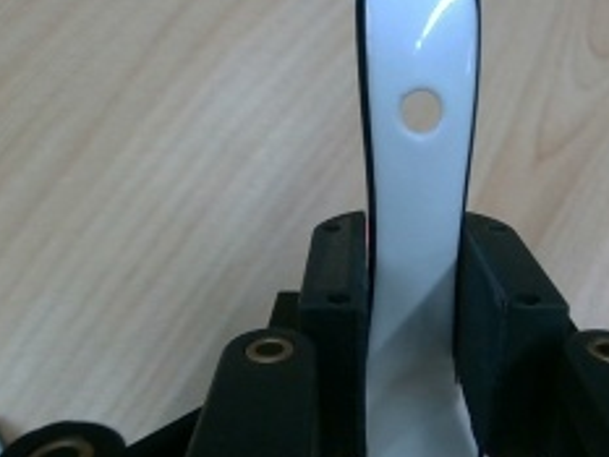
[INFO] which farther pixel [58, 395] vs pixel [66, 1]: Pixel [66, 1].
[INFO] nearer of pixel [252, 408] and pixel [552, 24]: Pixel [252, 408].
[INFO] camera range gap pixel [50, 32] over pixel [594, 416]: 13.5 centimetres.
[INFO] pixel [74, 223] depth value: 16.7 centimetres.
